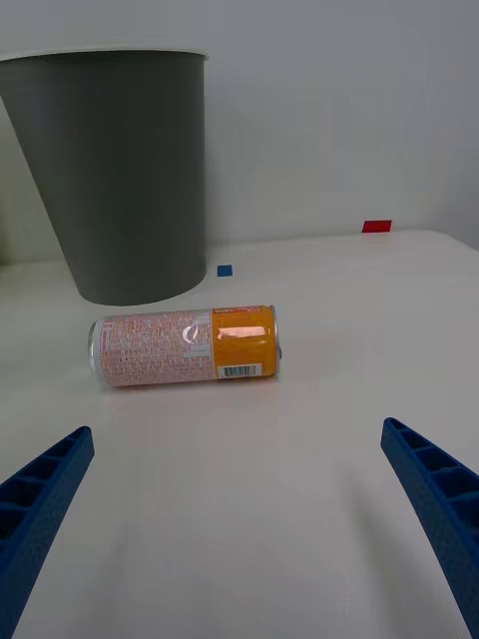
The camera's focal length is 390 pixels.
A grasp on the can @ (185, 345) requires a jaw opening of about 0.053 m.
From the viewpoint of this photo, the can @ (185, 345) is 0.270 m away.
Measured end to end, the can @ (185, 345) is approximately 0.131 m.
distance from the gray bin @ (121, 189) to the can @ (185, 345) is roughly 0.177 m
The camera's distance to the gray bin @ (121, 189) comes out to 0.357 m.
